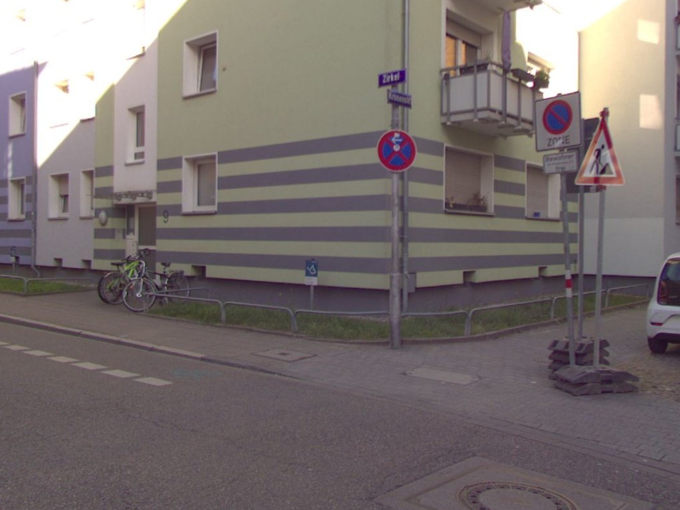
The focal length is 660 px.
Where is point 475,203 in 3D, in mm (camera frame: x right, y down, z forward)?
(2982, -1111, 14604)

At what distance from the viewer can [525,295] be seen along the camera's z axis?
1666 centimetres

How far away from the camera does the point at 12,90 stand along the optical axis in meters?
21.7

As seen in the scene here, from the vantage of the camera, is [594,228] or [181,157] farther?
[594,228]

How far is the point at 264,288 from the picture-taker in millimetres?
14076

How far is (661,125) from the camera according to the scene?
17.5 meters

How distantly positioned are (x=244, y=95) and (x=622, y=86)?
1063cm

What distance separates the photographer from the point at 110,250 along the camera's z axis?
17735mm

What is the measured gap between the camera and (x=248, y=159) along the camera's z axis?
46.3 ft

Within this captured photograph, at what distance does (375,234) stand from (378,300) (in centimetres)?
119

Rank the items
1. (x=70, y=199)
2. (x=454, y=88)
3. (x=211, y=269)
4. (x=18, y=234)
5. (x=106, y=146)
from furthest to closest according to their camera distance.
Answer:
(x=18, y=234) > (x=70, y=199) > (x=106, y=146) > (x=211, y=269) > (x=454, y=88)

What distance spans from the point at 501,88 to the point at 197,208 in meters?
7.55

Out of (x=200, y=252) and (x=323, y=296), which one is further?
(x=200, y=252)

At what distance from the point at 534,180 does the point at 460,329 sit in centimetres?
767

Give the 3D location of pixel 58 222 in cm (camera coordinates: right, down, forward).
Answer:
(-873, -96, 2015)

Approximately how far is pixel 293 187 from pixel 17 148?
1281 cm

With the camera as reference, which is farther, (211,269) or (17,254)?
(17,254)

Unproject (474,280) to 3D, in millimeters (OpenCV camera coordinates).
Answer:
(2911, 529, 14453)

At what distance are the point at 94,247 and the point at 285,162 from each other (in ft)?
25.1

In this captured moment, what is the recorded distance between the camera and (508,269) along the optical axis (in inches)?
612

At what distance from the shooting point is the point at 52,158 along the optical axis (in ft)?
65.1

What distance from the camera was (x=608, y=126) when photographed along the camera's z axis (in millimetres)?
7096

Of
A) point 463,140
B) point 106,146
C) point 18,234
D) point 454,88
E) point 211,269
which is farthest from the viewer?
point 18,234
